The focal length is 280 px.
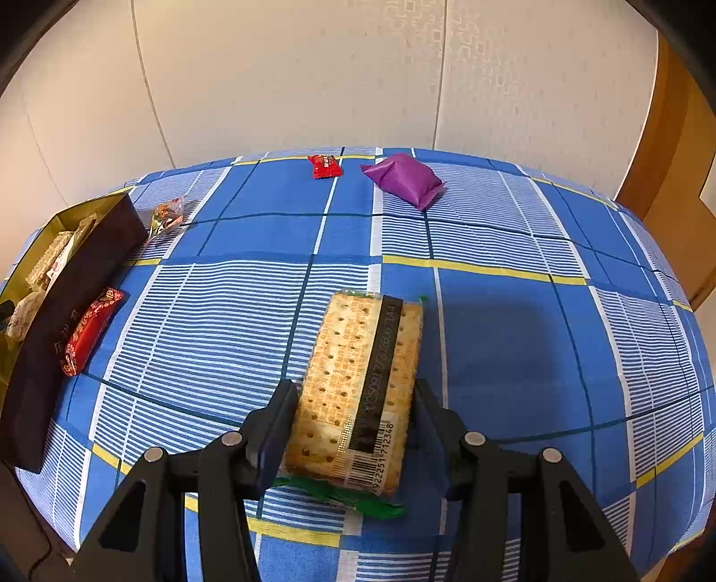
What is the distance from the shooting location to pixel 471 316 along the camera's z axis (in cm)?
14.7

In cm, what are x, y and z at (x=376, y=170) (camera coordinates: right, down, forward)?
(1.9, -11.4, 20.0)

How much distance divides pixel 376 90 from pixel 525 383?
333 mm

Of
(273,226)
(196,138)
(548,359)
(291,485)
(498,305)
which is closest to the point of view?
(291,485)

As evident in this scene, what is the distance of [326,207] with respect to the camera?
0.209 meters

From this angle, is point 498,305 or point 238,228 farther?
point 238,228

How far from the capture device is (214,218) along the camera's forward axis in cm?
21.3

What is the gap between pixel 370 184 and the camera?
8.99 inches

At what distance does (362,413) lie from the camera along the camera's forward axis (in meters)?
0.103

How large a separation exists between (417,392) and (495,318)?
7.6 centimetres

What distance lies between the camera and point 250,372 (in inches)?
5.23

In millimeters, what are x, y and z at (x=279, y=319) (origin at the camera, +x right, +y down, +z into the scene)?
(-41, 4, 151)

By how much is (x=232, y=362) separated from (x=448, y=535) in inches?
5.38

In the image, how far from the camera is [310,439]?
98 mm

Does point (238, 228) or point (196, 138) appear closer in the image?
point (238, 228)

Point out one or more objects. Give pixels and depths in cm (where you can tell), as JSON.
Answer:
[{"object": "blue plaid tablecloth", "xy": [515, 358], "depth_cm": 13.1}, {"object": "small red packet", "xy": [326, 166], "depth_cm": 23.6}, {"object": "cracker packet", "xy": [358, 372], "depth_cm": 11.2}, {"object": "purple packet", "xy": [403, 179], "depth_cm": 19.5}, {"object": "clear-wrapped candy", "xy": [167, 216]}]

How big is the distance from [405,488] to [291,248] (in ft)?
0.525

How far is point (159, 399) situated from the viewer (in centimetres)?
12.3
